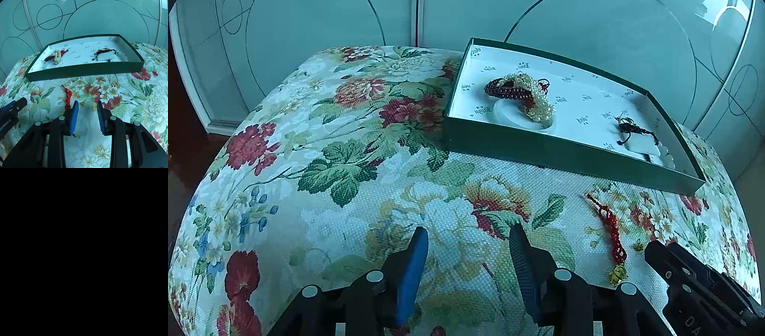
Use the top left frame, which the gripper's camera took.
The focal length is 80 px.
Relative to the camera, the green tray at (82, 70) sits at a depth of 0.18 m.
Of the pair the spot at pixel (59, 122) and the small gold bead at (83, 103), the one farther out is the small gold bead at (83, 103).
The direct distance between the small gold bead at (83, 103) and the green tray at (82, 70) works out to 0.07 m.
Along the camera's viewing axis, the floral cloth at (152, 97) is 0.12 m out.
The direct distance between the spot at pixel (30, 56) and the floral cloth at (152, 97) works out to 0.57 m.
The spot at pixel (54, 68) is at a depth of 0.17 m.
The camera depth at the spot at pixel (52, 39) is 0.37 m.
The spot at pixel (54, 68) and the spot at pixel (52, 39) are 0.31 m apart.
